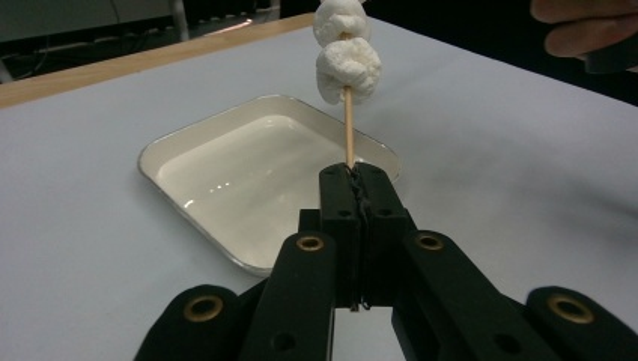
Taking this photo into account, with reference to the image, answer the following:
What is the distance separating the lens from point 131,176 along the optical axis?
24.1 centimetres

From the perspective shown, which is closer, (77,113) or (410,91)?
(77,113)

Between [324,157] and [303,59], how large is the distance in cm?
20.3

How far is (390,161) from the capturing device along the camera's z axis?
256 millimetres

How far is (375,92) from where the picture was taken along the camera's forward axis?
14.59 inches

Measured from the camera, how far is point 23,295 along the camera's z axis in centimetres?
17.0

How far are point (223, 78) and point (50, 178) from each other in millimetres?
193

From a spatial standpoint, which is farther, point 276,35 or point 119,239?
point 276,35

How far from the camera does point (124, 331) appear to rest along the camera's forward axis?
161 mm

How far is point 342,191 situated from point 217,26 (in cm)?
236.5

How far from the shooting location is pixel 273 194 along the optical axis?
0.24 meters

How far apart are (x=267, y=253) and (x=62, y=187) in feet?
0.51

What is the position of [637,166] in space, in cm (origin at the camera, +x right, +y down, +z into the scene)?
(30.2, -1.4, 30.8)

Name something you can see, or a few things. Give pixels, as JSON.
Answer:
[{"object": "thin wooden skewer", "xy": [348, 131]}]

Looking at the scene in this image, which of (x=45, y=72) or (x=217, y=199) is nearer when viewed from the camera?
(x=217, y=199)

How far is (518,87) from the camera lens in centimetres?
41.2

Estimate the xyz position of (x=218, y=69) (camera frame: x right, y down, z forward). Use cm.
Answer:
(-11.7, -12.9, 37.9)

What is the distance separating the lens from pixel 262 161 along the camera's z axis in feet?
0.86
